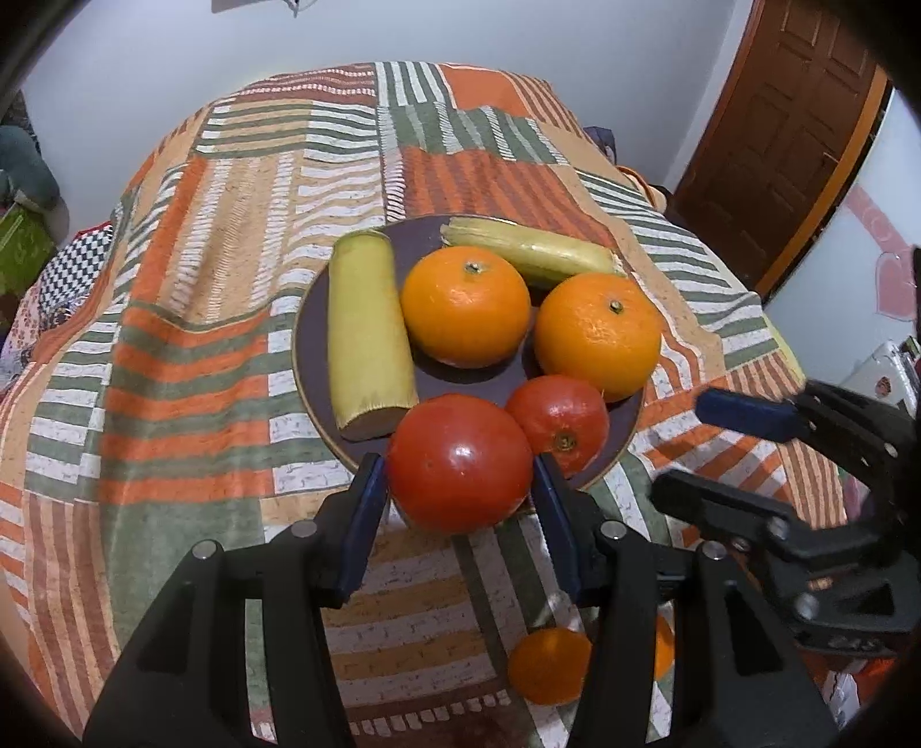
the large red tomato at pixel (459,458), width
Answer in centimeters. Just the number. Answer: 4.6
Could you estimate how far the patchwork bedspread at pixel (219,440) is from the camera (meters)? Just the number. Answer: 0.144
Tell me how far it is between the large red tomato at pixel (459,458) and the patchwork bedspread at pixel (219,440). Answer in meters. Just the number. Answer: 0.129
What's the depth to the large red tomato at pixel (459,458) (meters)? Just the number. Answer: 0.099
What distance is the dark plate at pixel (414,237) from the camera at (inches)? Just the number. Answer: 8.4
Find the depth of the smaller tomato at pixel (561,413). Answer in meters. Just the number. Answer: 0.129
